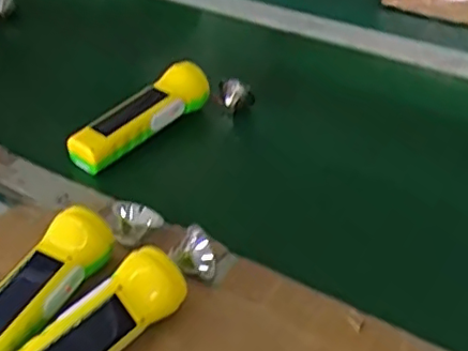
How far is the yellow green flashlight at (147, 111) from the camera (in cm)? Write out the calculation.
Edges: (74, 164), (205, 73)
True size ≈ 16.6 cm
Size in the image = √((205 − 74)² + (164 − 73)²) = 160 px
Focal length ≈ 650 px
Distance = focal length × true size / size in the image = 650 × 16.6 / 160 = 67.4 cm
